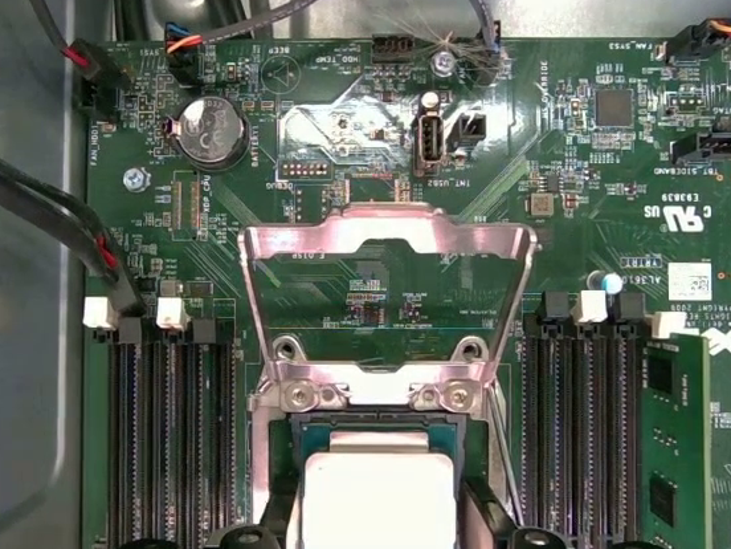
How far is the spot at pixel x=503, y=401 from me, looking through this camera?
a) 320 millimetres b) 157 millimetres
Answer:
b
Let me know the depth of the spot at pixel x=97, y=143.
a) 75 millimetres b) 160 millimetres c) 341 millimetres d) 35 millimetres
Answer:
b
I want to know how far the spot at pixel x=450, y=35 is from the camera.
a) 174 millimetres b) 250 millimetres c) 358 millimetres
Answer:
a
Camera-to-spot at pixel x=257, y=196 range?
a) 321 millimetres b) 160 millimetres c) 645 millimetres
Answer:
b
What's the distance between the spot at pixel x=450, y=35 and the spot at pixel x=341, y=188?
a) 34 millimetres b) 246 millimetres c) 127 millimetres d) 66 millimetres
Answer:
d
